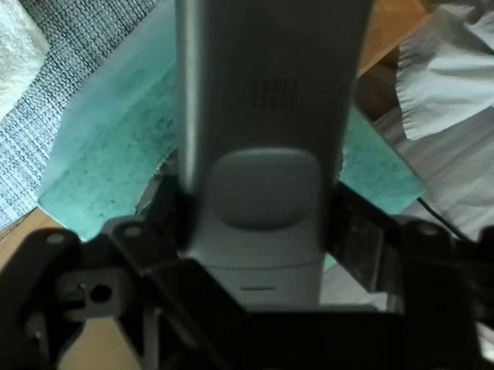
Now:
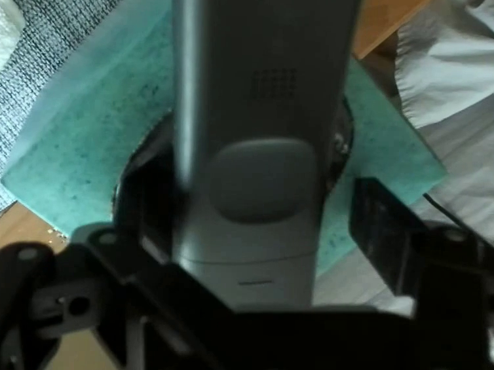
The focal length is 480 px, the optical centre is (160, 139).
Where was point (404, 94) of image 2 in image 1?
[405, 106]
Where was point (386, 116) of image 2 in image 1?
[371, 141]
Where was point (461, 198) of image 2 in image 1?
[457, 207]
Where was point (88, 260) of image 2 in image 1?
on the gripper
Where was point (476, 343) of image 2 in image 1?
on the gripper
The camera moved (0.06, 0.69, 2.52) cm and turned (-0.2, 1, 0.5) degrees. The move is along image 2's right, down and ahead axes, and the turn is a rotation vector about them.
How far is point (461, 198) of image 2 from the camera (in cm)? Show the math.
Match in image 1: (457, 207)
Lens distortion: small
Corrected for the turn = (457, 207) rotated by (0.2, -1, -0.5) degrees = (446, 202)
Parallax in x = 446 − 461 = -15 px
Pixels from centre = 446 − 160 = 286 px
Depth = (focal length × move right − pixels from centre × move ahead) / parallax = (480 × 0.06 − 286 × 2.52) / (-15) = (28.8 − 720.72) / (-15) = -691.92 / (-15) = 46.1 cm
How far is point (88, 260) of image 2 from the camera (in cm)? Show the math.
Match in image 1: it moves with the camera, so can't triangulate
Depth ≈ 11.8 cm
